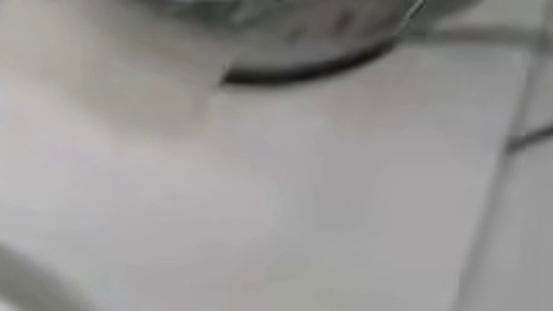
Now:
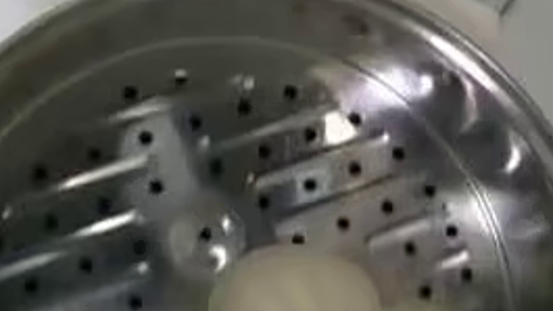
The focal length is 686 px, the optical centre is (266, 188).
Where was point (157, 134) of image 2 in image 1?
out of view
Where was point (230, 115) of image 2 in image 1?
out of view
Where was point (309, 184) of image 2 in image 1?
out of view
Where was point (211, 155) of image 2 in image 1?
out of view
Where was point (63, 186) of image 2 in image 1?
out of view
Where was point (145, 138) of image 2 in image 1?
out of view
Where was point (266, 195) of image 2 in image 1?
out of view
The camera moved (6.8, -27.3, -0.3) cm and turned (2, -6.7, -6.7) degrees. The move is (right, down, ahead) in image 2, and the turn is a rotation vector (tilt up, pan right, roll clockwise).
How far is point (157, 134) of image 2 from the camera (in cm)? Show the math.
Same point in image 1: out of view, so can't triangulate
Depth by eye ≈ 32.1 cm
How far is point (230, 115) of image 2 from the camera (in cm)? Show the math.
Same point in image 1: out of view, so can't triangulate
Depth by eye ≈ 33.0 cm
